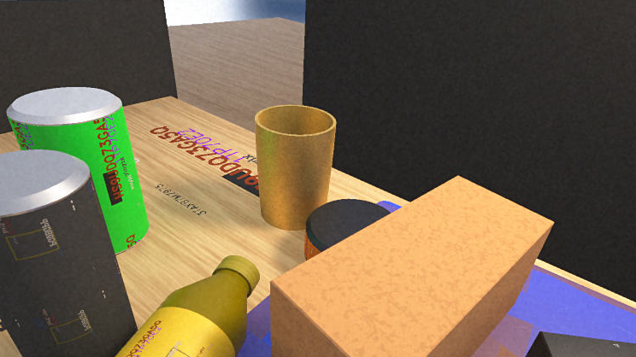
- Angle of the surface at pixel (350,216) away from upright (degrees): 90°
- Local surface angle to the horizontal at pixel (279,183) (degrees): 88°
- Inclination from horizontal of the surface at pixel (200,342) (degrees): 36°
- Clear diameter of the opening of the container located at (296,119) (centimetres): 6.6 cm
